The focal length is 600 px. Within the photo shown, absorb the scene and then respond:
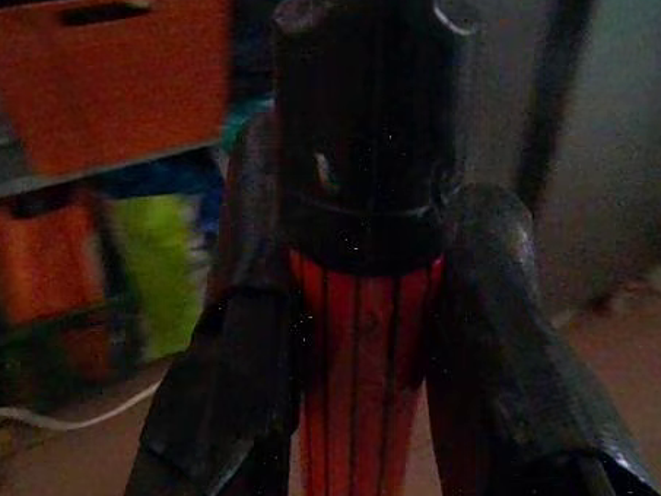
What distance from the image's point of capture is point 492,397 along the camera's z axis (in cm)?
6.4

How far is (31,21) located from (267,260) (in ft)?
2.046

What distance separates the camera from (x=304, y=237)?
72mm

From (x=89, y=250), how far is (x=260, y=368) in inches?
32.25

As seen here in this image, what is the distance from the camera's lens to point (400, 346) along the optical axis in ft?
0.261

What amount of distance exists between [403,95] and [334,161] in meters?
0.010

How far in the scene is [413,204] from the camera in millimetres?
66

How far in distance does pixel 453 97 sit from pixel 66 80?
0.668 m

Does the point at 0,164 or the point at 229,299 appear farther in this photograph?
the point at 0,164

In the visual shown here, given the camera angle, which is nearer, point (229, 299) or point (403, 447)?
point (229, 299)

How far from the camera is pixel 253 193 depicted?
84mm

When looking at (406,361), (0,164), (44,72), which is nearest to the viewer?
(406,361)

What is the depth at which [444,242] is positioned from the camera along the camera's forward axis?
7.2 centimetres

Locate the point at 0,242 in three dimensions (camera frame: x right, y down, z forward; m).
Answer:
(-0.456, -0.007, 0.813)

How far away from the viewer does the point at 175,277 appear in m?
0.933

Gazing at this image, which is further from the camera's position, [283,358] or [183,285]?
[183,285]

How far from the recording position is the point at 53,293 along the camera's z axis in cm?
84.5

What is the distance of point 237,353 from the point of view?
0.066m

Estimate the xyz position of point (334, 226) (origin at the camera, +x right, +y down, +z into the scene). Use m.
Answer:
(0.001, -0.003, 0.069)

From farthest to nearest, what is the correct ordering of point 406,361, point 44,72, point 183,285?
point 183,285 → point 44,72 → point 406,361

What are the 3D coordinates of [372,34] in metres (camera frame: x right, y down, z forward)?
(0.004, -0.021, 0.059)

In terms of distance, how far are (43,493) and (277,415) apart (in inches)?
40.37

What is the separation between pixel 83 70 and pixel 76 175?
15.3cm
